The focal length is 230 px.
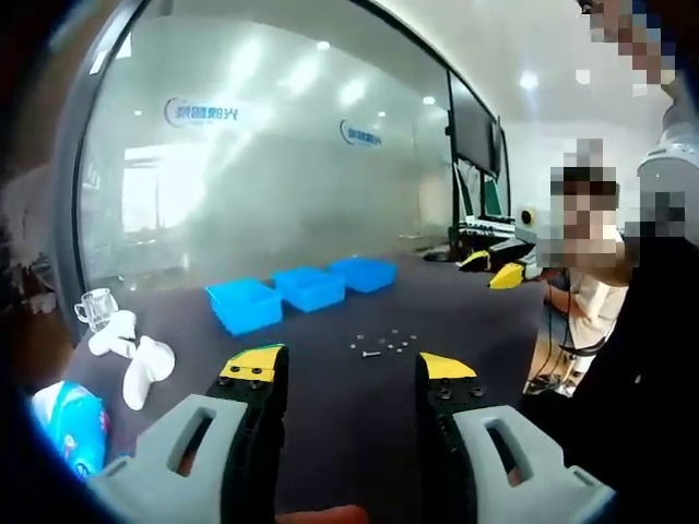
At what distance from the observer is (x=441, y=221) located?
4.774 ft

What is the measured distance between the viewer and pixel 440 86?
1338 mm

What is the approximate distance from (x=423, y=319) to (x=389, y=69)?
1254mm

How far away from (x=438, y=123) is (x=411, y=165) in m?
0.52

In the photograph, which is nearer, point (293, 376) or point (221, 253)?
point (293, 376)

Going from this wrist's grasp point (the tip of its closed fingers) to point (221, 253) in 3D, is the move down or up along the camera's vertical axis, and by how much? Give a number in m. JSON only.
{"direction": "up", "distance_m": 0.051}

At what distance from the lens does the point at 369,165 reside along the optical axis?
95.2 centimetres

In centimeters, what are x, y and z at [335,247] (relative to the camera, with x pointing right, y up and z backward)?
(-7.4, 2.6, -88.9)

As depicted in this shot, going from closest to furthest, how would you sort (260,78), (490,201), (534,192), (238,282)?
1. (238,282)
2. (260,78)
3. (490,201)
4. (534,192)

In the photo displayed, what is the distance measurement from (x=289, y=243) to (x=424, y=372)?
712mm

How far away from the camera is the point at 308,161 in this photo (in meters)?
0.75

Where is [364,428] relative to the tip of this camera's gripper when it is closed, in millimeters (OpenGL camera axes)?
(11, -118, -52)

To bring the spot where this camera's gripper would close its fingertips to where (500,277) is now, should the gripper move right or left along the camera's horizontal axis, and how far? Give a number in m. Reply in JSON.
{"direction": "right", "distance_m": 0.188}

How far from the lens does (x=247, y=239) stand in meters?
0.65

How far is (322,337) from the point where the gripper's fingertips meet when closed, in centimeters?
25.5

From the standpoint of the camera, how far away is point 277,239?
0.72 meters

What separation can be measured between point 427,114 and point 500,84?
1.53 meters

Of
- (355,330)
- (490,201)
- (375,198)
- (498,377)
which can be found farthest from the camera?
(490,201)

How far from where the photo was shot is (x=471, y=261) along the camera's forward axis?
32.1 centimetres

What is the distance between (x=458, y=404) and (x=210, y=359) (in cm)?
34.1

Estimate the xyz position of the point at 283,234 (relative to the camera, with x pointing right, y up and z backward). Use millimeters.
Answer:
(-235, 65, -731)

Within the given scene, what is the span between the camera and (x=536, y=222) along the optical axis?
0.27 m

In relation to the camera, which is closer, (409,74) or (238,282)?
(238,282)

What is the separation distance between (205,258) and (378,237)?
72.3 cm

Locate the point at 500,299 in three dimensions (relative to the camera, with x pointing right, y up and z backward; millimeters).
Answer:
(341, -107, -458)

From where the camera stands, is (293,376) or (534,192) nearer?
(293,376)

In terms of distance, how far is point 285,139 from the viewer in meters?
0.68
